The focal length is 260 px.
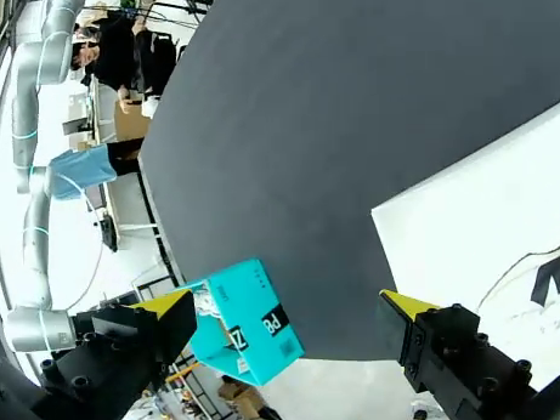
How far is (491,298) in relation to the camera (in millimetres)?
268

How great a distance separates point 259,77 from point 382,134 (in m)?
0.290

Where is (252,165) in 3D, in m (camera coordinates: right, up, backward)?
(-0.062, 0.098, -0.560)

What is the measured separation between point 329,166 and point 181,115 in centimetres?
56.5

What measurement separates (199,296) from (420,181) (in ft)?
2.152

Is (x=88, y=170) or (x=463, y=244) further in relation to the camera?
(x=88, y=170)

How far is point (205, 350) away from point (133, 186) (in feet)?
10.066

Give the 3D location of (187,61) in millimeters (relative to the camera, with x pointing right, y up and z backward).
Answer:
(-292, 459, -665)

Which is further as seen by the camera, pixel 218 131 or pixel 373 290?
pixel 218 131

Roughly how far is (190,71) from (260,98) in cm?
34.5

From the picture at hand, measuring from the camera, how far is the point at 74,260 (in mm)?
2296

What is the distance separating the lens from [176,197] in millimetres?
889

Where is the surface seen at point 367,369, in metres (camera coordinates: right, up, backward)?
(0.588, -1.107, -1.443)

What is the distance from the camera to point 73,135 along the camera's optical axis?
2.586 metres

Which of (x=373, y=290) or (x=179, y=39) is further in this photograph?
(x=179, y=39)

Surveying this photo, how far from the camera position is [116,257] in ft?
8.768

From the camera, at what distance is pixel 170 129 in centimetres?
82.2

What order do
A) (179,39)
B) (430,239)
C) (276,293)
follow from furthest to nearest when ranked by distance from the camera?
(179,39), (276,293), (430,239)

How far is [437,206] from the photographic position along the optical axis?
22.8cm

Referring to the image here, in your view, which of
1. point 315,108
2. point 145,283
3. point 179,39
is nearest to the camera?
point 315,108

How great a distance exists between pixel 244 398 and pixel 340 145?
3.358m

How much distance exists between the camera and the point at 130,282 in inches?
106.78

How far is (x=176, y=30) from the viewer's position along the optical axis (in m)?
2.052
